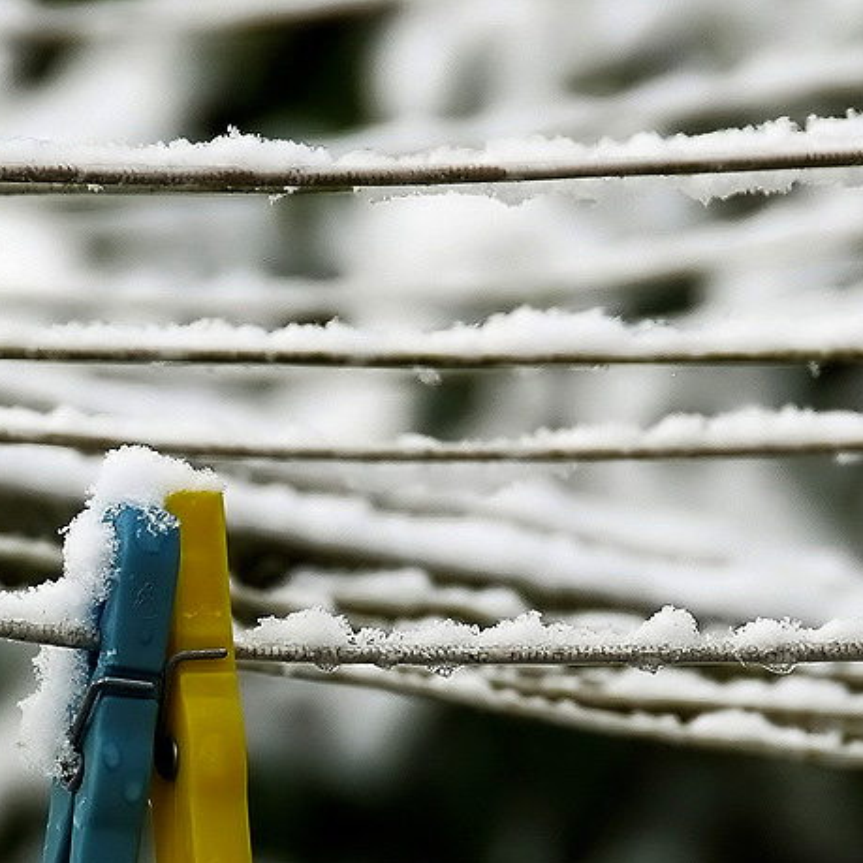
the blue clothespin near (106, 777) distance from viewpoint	0.349 m.
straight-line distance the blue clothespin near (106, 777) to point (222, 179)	0.093 m.
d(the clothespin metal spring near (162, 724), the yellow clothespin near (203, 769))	0.013 m.
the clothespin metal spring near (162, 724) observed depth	0.360 m.
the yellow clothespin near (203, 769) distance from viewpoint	0.350 m.
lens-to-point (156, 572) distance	0.352 m.
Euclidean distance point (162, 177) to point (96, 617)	0.068 m.
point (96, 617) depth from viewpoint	0.357 m.
